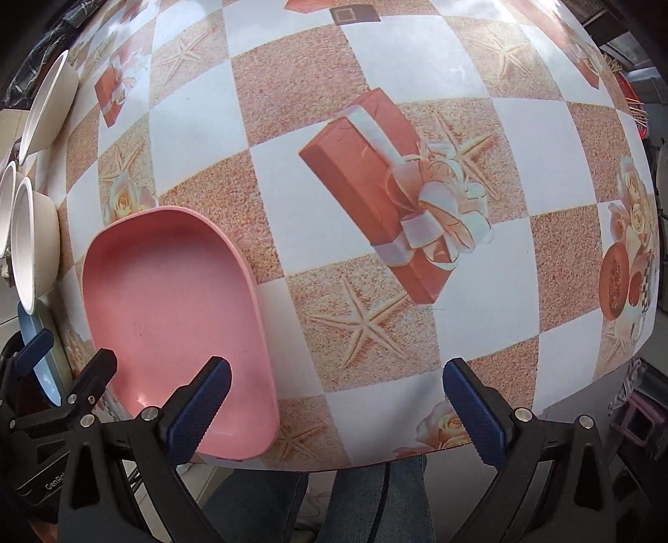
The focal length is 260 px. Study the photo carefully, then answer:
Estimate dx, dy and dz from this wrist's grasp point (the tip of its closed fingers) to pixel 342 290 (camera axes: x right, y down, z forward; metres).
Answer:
(0.002, -0.033, 0.011)

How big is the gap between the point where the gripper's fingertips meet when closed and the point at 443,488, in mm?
1175

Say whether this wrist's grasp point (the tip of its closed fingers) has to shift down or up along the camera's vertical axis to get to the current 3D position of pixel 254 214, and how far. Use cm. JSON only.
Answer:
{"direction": "up", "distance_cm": 7.6}

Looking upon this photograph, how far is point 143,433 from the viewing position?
5.2cm

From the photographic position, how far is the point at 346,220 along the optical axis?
13.0cm

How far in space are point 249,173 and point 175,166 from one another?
58 mm

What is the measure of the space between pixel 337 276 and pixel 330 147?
69 mm

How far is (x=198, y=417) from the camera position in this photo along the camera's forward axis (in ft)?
0.25

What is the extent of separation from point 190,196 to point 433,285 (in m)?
0.15

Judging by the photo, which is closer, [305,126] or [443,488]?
[305,126]

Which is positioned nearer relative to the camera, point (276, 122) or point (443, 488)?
point (276, 122)

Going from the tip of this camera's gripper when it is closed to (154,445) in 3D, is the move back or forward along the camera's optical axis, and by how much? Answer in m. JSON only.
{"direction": "back", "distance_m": 0.081}

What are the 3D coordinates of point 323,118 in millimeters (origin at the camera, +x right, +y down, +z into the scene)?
(-7, -89, 117)

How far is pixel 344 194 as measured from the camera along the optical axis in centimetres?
12.7

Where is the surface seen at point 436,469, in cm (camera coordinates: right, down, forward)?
(39.0, 71.8, 75.8)

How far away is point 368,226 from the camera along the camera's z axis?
130 millimetres

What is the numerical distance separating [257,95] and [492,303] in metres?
0.18

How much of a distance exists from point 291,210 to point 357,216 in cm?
3.5

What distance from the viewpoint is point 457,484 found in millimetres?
781

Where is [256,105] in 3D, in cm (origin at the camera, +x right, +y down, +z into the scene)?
(-4.6, -10.5, 11.9)

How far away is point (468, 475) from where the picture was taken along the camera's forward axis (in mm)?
764

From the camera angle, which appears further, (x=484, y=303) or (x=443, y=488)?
(x=443, y=488)

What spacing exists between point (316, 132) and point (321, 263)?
7.2 cm

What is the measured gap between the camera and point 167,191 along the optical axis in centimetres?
13.7

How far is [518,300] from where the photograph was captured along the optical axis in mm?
127
